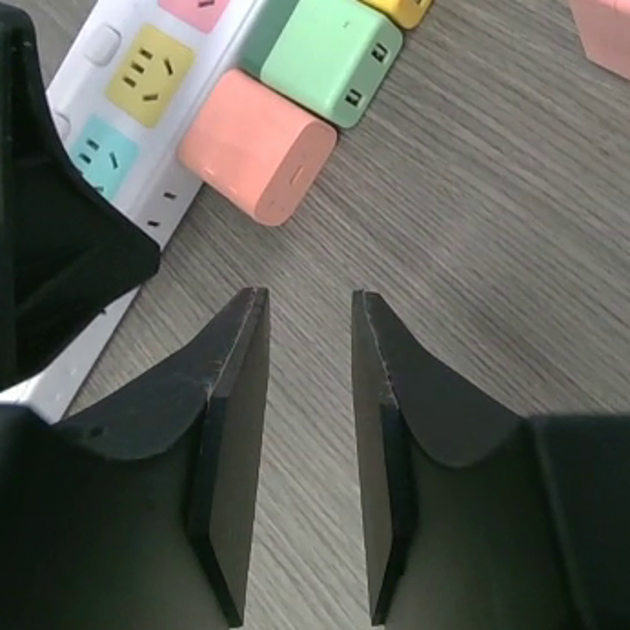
**How do I get the green plug near (x=326, y=50) to the location of the pink plug near (x=264, y=144)? Answer in camera directions: left/right, up/down, forward/back. A rough figure will do.**
21 millimetres to the left; 32 millimetres down; 4 millimetres forward

**Is the pink plug near (x=264, y=144) over 70 millimetres across? Yes or no?**
No

